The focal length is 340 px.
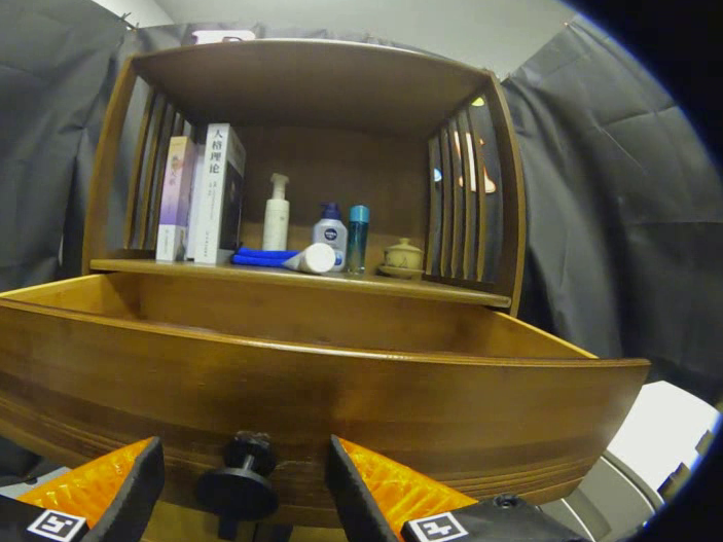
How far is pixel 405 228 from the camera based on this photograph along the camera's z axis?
73.4 centimetres

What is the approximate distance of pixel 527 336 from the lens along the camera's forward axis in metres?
0.318

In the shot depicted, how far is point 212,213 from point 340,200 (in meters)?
0.313

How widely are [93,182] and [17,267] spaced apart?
0.555 meters

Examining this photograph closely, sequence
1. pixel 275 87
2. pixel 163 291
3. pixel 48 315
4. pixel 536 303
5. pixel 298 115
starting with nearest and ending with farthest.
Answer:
pixel 48 315, pixel 163 291, pixel 275 87, pixel 298 115, pixel 536 303

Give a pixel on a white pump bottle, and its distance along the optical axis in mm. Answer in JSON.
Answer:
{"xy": [277, 213], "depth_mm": 586}

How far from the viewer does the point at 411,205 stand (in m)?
0.737

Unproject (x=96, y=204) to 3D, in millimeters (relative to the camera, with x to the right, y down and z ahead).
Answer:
(-316, -111, 317)

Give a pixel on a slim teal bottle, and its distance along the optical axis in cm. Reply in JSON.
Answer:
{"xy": [358, 236], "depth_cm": 61.8}

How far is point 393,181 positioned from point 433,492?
0.714m

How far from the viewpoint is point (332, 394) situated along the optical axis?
0.141m

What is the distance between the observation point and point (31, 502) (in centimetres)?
3.7

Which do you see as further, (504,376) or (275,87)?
(275,87)

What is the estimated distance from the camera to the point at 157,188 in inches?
18.60

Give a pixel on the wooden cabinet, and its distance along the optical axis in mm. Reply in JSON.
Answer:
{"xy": [310, 94], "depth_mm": 547}

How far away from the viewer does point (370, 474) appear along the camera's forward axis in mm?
106

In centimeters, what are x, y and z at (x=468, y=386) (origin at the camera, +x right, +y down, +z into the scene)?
(5.6, 6.0, 15.1)

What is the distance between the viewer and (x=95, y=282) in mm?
308

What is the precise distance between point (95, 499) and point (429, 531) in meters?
0.102

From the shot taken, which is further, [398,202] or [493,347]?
[398,202]

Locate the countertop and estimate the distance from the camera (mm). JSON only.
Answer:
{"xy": [298, 277], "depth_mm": 359}

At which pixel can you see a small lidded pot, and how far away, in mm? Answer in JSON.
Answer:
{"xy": [401, 258], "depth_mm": 619}
